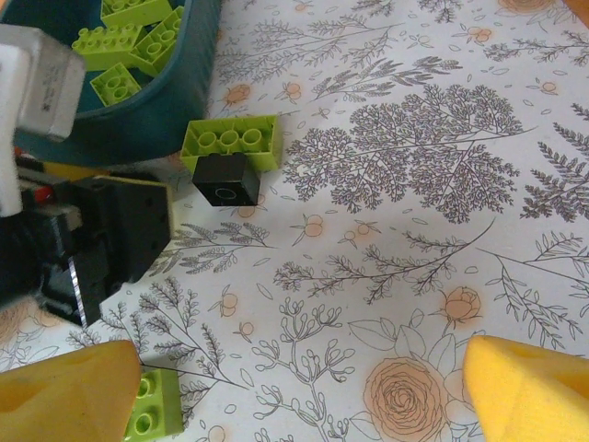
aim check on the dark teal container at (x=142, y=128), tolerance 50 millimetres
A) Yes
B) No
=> B
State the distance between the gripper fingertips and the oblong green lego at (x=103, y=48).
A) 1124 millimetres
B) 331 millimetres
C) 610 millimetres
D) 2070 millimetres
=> B
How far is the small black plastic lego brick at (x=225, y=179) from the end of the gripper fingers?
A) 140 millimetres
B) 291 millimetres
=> A
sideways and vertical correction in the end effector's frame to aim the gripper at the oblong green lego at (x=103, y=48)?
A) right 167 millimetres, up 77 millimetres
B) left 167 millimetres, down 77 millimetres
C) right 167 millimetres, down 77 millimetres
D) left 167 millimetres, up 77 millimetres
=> D
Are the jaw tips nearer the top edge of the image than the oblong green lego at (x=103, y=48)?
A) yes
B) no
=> B
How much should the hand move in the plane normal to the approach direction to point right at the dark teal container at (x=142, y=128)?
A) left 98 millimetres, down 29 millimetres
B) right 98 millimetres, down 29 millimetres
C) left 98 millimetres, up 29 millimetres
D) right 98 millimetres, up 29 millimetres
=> C
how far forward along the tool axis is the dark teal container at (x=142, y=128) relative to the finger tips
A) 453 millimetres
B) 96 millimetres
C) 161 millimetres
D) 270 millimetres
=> C
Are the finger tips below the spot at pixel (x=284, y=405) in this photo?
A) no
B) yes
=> A
